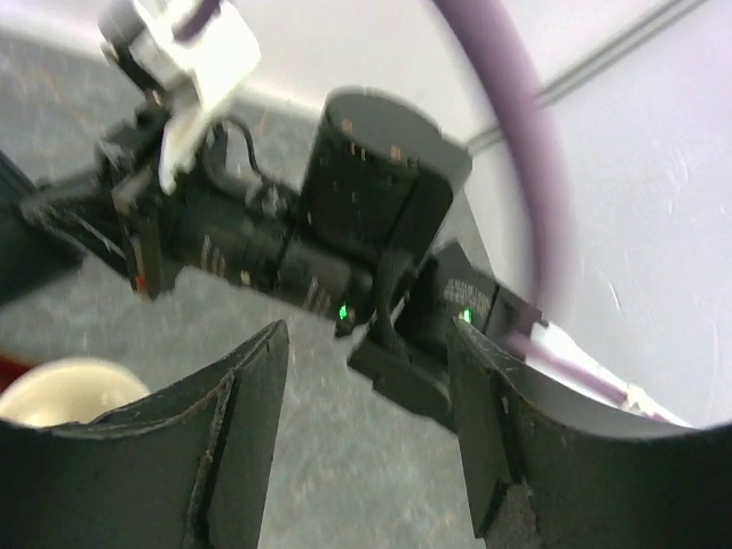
Measure the point at column 94, row 396 to the point at column 578, row 212, straight line.
a. 74 centimetres
b. 135 centimetres
a

What is the Euclidean distance between the point at column 448, row 26 and the point at column 661, row 396?
a. 190 centimetres
b. 109 centimetres
c. 35 centimetres
d. 62 centimetres
d

Work out how far the point at column 661, row 396 is from the camera's viewpoint.
a. 31 centimetres
b. 67 centimetres
c. 45 centimetres
d. 100 centimetres
b

